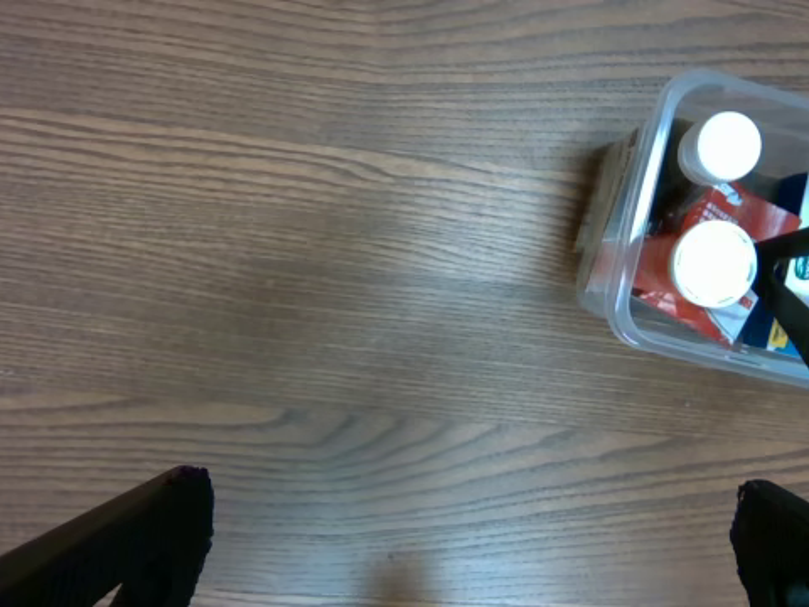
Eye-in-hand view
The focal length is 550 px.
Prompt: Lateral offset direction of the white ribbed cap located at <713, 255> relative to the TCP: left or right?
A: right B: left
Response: A

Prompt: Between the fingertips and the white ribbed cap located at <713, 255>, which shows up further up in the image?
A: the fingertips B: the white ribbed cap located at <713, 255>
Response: B

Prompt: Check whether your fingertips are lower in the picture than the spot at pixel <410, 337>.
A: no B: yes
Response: B

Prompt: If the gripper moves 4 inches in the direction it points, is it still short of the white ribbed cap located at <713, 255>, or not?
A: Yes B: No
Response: A

